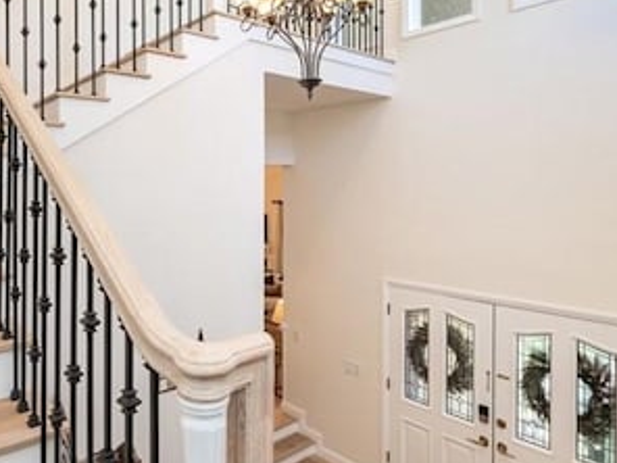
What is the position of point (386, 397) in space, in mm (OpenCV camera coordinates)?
(638, 1540, 5423)

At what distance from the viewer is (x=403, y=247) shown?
528 cm

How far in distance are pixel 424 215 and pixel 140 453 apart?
3214mm

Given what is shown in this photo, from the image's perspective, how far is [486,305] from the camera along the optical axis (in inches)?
189

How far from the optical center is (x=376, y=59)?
199 inches

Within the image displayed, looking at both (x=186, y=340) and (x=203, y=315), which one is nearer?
(x=186, y=340)

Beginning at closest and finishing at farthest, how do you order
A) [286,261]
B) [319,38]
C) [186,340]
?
[186,340] < [319,38] < [286,261]

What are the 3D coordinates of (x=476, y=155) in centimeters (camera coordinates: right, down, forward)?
(130, -66, 480)

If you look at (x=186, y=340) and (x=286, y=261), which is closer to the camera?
(x=186, y=340)

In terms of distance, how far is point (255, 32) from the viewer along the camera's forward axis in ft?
11.8

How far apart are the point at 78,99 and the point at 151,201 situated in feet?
2.43

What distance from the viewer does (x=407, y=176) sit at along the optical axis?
5.23m

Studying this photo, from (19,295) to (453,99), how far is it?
4.20m

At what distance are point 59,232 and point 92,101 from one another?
155cm

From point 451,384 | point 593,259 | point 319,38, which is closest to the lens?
point 319,38

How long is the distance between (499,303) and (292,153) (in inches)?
102

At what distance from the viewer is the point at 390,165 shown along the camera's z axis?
210 inches

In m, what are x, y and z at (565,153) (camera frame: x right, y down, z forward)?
(1.77, -0.60, 4.38)

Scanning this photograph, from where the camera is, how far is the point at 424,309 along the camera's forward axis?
5182 millimetres

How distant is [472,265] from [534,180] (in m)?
0.84

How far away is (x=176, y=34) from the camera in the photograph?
308 centimetres

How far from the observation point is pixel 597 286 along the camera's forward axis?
4.30m

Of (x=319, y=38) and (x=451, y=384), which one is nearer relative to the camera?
(x=319, y=38)
